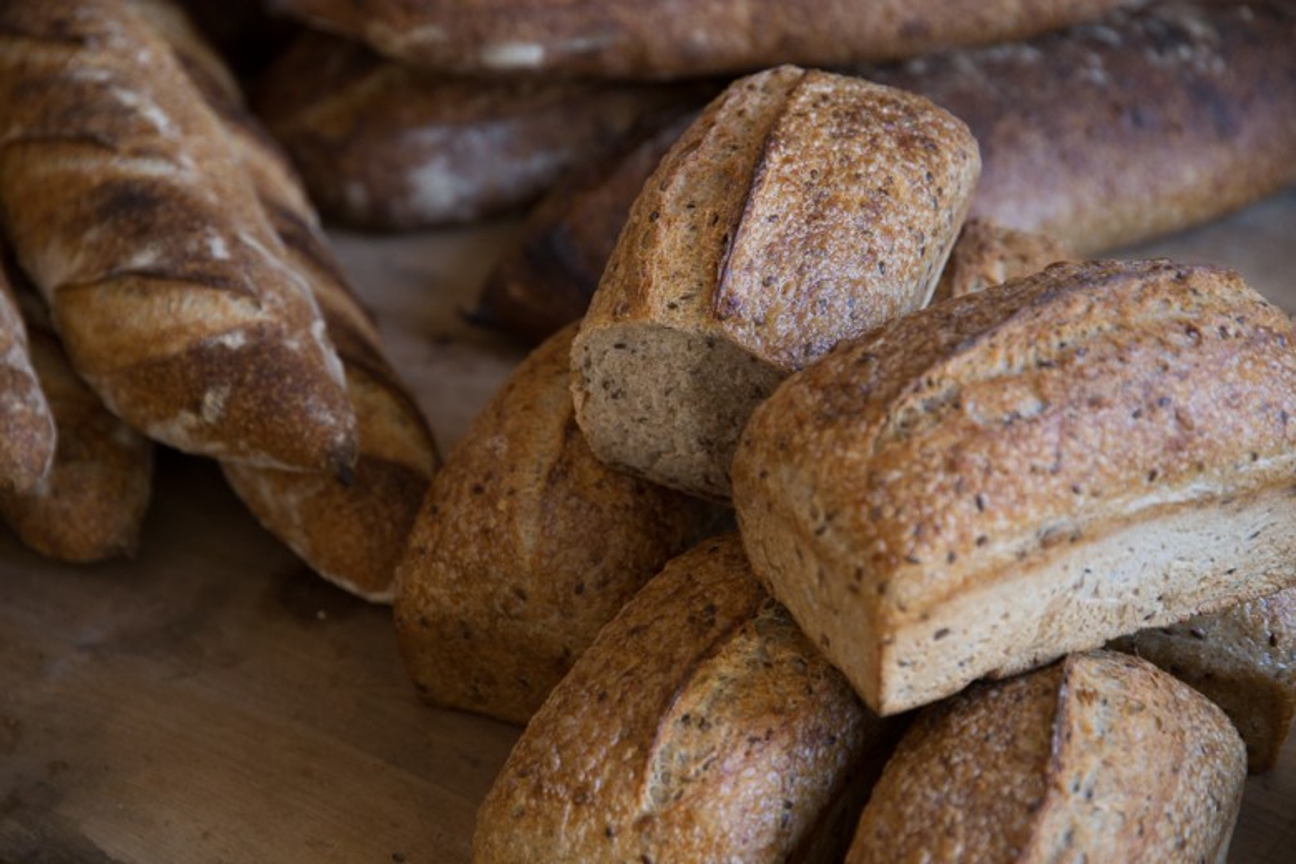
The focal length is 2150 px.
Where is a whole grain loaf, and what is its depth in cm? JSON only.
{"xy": [761, 263], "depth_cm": 75.3}
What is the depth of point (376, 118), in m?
1.124
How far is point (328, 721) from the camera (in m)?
0.849
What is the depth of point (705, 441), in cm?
77.1
